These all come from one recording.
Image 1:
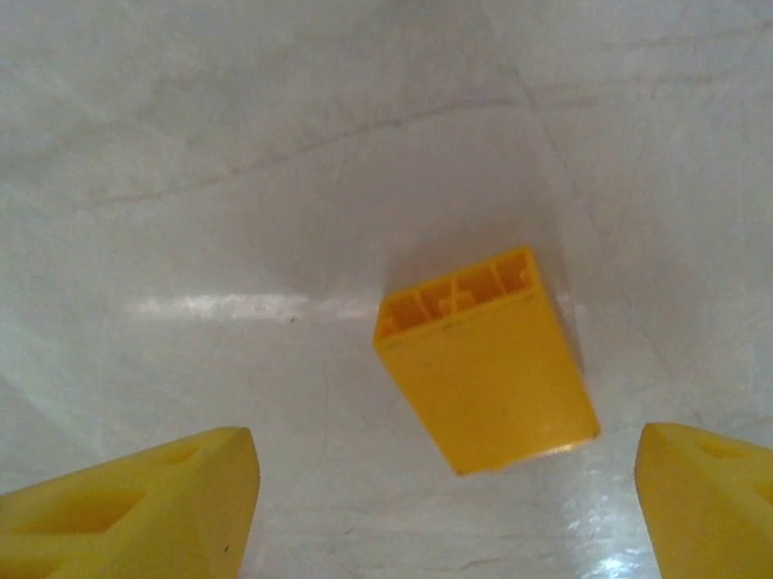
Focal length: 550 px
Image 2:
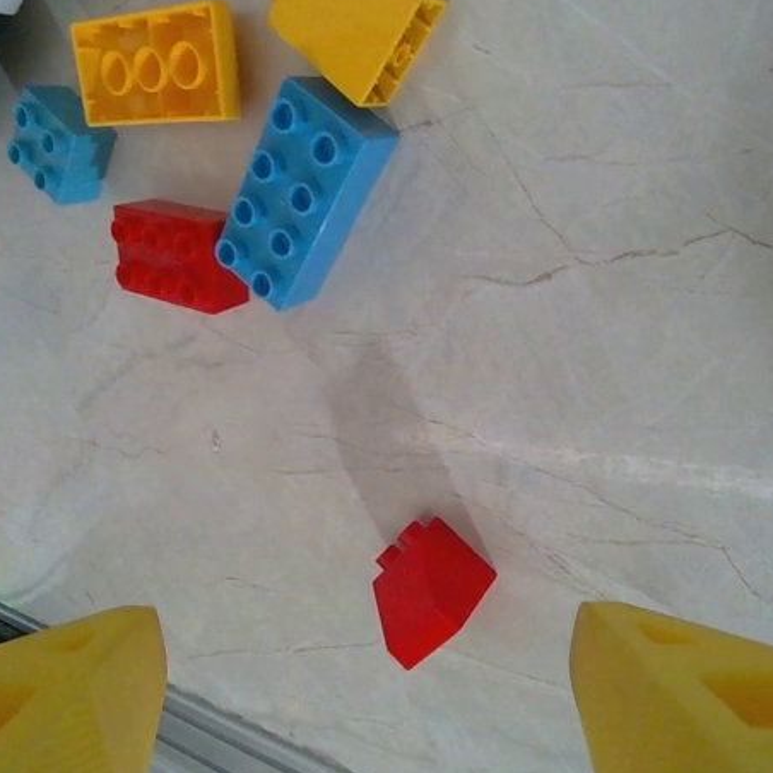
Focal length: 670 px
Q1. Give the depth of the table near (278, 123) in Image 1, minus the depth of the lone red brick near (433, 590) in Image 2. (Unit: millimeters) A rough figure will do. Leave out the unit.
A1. -119

